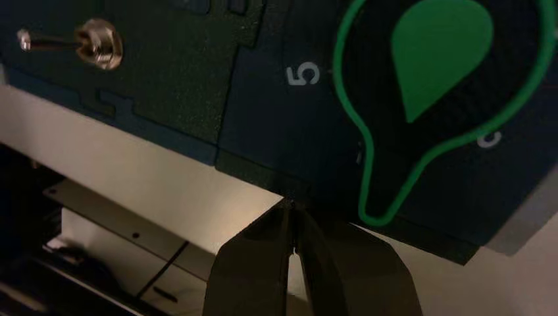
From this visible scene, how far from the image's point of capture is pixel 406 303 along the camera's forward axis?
0.069 meters

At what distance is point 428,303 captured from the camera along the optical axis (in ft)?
0.695

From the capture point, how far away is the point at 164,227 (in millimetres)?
252

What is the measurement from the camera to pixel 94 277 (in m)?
0.319

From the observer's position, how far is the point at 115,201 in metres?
0.252

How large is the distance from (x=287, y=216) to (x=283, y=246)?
0.027 meters

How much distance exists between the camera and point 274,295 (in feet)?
0.225

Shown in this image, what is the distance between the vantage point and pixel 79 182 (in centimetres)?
25.5

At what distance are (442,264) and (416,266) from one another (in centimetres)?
1.7

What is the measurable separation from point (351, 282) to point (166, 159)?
18.5 centimetres

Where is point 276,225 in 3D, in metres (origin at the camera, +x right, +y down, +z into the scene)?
(-0.001, 0.025, 0.102)

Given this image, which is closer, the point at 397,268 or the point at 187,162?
the point at 397,268

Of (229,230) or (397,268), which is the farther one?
(229,230)

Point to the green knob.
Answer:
(441, 58)

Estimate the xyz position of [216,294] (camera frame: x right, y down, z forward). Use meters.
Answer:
(-0.015, 0.034, 0.069)

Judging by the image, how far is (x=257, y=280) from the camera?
0.230 ft

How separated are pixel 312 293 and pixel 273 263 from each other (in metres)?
0.043
